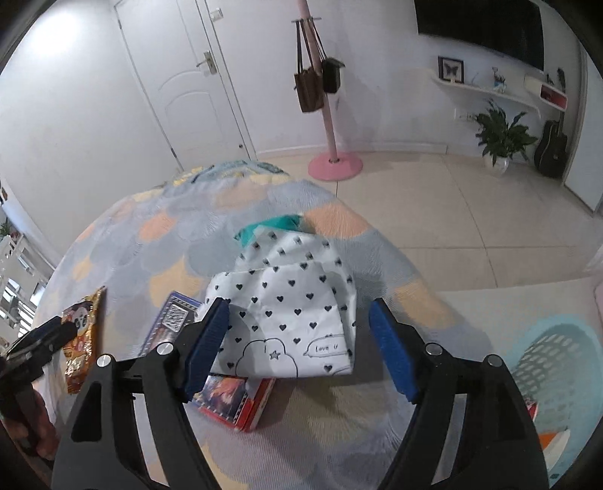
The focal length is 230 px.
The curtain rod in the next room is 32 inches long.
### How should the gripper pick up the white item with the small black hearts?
Close the jaws gently on its sides so that the soft material isn't crushed or torn.

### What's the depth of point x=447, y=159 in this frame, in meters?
1.36

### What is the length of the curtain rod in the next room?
The curtain rod is 32 inches long.

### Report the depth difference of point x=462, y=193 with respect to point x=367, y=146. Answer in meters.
-0.42

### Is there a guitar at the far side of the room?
Yes, a dark one.

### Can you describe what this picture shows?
A gripper with blue pads reaches toward a white heart-patterned item on a cloth-covered table, with a door, hanging bags, a plant and a guitar in the room behind.

